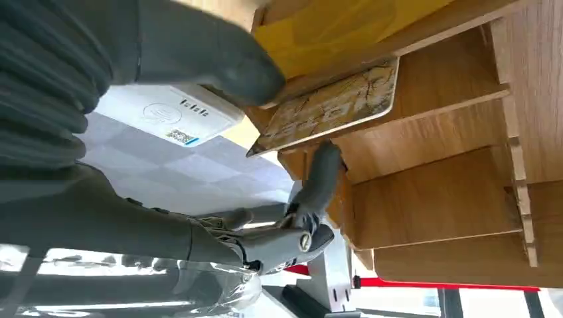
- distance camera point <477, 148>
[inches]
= 7.0
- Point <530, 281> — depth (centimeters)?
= 16.0
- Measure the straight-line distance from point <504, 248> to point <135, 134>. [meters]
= 2.166
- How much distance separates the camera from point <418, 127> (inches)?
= 6.9
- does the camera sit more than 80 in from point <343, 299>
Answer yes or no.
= No.
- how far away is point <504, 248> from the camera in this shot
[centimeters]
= 17.4
